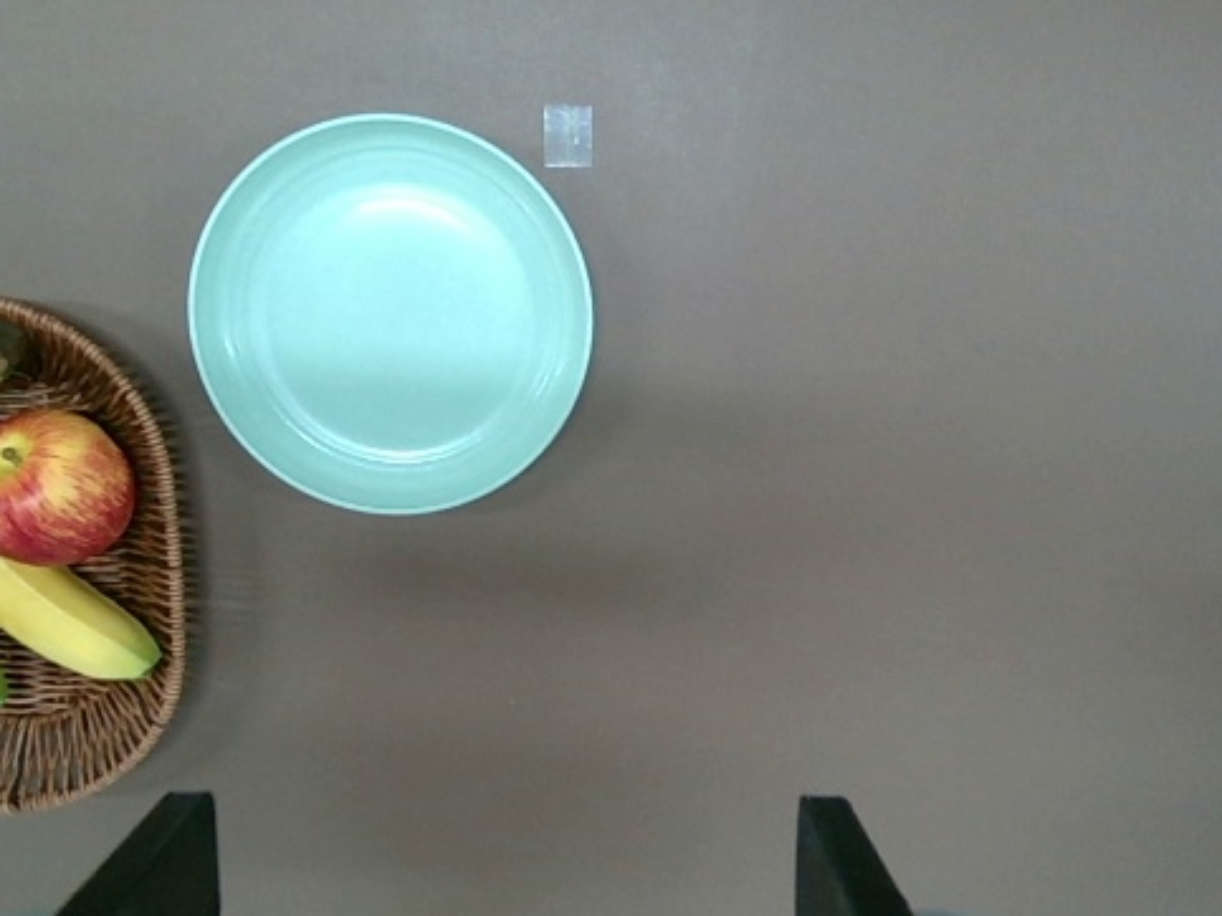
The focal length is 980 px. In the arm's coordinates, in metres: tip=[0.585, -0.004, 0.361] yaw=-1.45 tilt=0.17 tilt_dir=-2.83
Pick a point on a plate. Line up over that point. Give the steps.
Plate: pixel (393, 289)
Where the gripper would land: (528, 392)
Offset right in the image: about -0.067 m
Offset up in the image: about 0.053 m
Image right, in the arm's axes = (cos(yaw), sin(yaw)) = (cos(-1.45), sin(-1.45)) = (0.121, -0.993)
Image up, in the arm's axes = (-sin(yaw), cos(yaw)) = (0.993, 0.121)
Move = offset right * image right + offset up * image up = -0.067 * (0.121, -0.993) + 0.053 * (0.993, 0.121) = (0.045, 0.073) m
New position = tip + move = (0.585, -0.004) + (0.045, 0.073) = (0.630, 0.069) m
Distance to move = sqrt(0.045^2 + 0.073^2) = 0.086 m
Already lined up (within 0.02 m)? 0.086 >= 0.02, so no
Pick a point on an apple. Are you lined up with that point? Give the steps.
Apple: pixel (44, 487)
Where the gripper would land: (528, 392)
Offset right in the image: about -0.223 m
Offset up in the image: about -0.024 m
Image right, in the arm's axes = (cos(yaw), sin(yaw)) = (cos(-1.45), sin(-1.45)) = (0.121, -0.993)
Image up, in the arm's axes = (-sin(yaw), cos(yaw)) = (0.993, 0.121)
Move = offset right * image right + offset up * image up = -0.223 * (0.121, -0.993) + (-0.024) * (0.993, 0.121) = (-0.051, 0.219) m
New position = tip + move = (0.585, -0.004) + (-0.051, 0.219) = (0.534, 0.215) m
Distance to move = sqrt((-0.051)^2 + 0.219^2) = 0.225 m
Lined up (within 0.02 m)? 0.225 >= 0.02, so no
